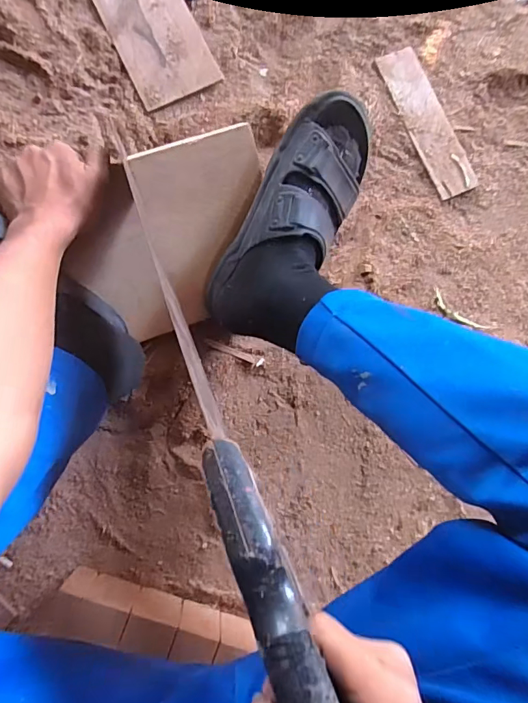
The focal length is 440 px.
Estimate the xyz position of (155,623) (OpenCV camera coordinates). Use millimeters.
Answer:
(-113, 283, 454)

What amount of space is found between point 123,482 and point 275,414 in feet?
0.658

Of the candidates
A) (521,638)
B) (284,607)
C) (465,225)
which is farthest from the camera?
(465,225)

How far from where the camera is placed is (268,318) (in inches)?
16.74

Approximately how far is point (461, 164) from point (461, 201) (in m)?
0.054

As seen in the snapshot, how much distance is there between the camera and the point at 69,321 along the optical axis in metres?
0.424

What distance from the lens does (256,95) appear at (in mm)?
608

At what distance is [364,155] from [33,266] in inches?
14.02

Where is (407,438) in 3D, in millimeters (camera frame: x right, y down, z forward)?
(106, 65, 324)

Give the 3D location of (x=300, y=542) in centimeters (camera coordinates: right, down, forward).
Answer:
(4.4, 23.5, 53.6)

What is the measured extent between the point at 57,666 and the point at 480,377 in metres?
0.343

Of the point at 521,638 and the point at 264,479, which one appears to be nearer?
the point at 521,638

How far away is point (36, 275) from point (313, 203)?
266 mm

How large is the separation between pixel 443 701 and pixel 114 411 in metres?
0.412

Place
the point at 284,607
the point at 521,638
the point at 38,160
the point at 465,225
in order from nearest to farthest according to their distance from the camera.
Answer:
1. the point at 284,607
2. the point at 521,638
3. the point at 38,160
4. the point at 465,225

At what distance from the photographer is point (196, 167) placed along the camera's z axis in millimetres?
463

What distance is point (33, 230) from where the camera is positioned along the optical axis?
1.119ft

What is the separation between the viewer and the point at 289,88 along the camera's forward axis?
61.2 cm

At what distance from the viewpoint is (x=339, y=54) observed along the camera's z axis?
63.6cm

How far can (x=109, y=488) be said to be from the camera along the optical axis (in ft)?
1.710

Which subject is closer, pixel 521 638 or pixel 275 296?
pixel 521 638

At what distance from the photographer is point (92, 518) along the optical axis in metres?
0.516

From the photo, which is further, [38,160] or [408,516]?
[408,516]
